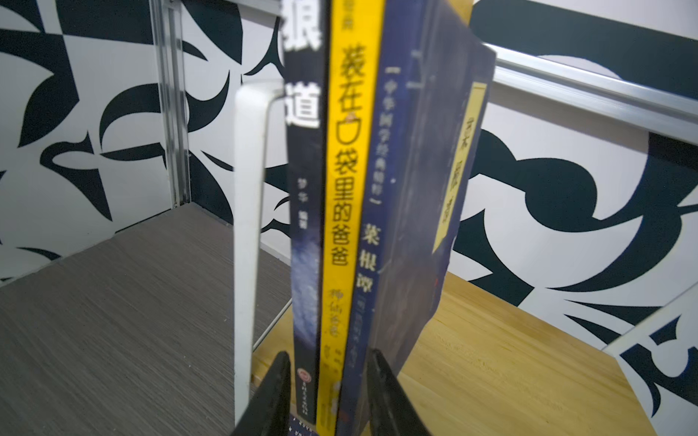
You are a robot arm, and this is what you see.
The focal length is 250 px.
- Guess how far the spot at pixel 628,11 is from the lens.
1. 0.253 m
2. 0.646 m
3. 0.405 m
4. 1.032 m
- 1
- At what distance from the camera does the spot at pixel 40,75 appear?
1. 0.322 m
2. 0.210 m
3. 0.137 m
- 1
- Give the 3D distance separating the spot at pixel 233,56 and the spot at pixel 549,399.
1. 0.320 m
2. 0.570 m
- 2
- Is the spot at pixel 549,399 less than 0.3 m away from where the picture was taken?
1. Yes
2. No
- 1
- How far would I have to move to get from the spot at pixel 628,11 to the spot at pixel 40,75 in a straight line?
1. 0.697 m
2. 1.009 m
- 1
